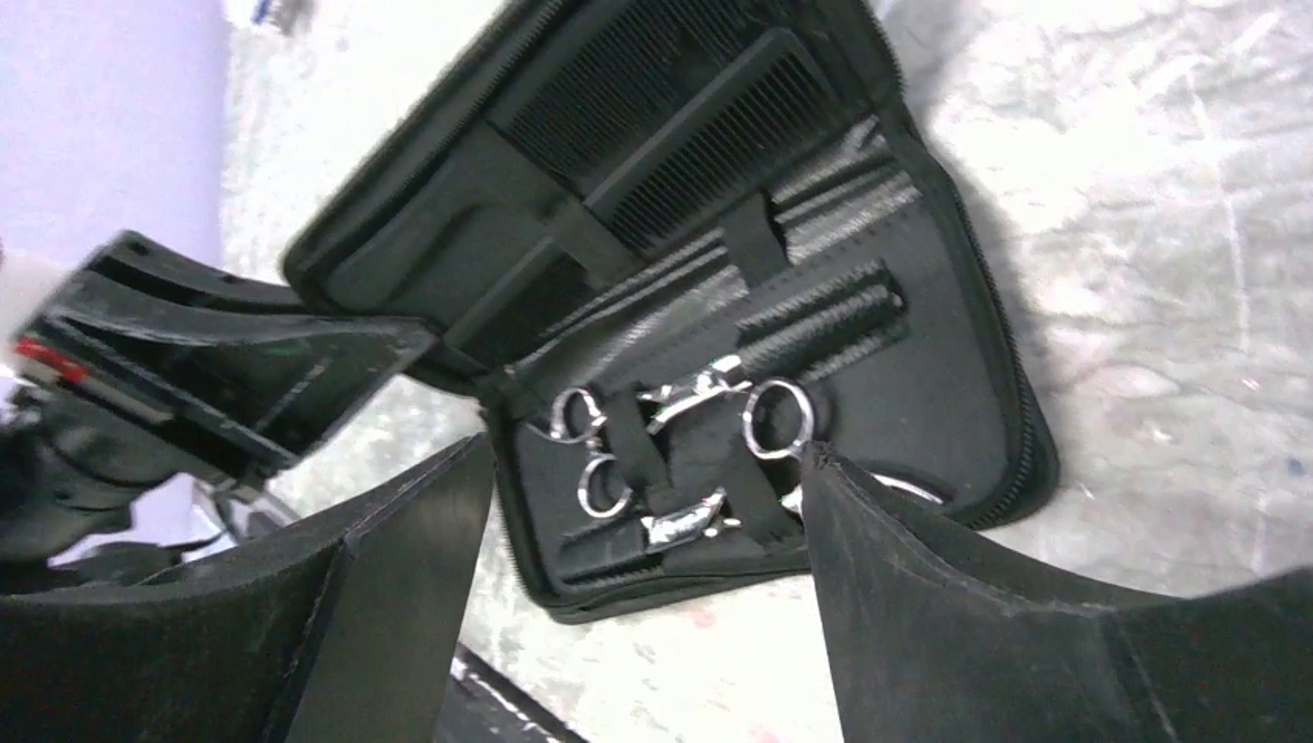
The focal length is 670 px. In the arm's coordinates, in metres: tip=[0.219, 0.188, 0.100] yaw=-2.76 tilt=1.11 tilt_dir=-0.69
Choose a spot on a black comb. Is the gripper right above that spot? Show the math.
Black comb: pixel (683, 109)
Spot straight below the gripper: (844, 434)
Error right in the image ≈ -0.025 m
Error up in the image ≈ 0.098 m
Image right, in the arm's axes = (cos(yaw), sin(yaw)) = (cos(-2.76), sin(-2.76)) = (-0.928, -0.372)
Image up, in the arm's axes = (-sin(yaw), cos(yaw)) = (0.372, -0.928)
Move = error right * image right + error up * image up = -0.025 * (-0.928, -0.372) + 0.098 * (0.372, -0.928) = (0.060, -0.082) m
New position = tip + move = (0.219, 0.188) + (0.060, -0.082) = (0.279, 0.106) m
Length of the move = sqrt(0.060^2 + (-0.082)^2) = 0.102 m
Lined up (within 0.02 m)? 0.102 >= 0.02, so no
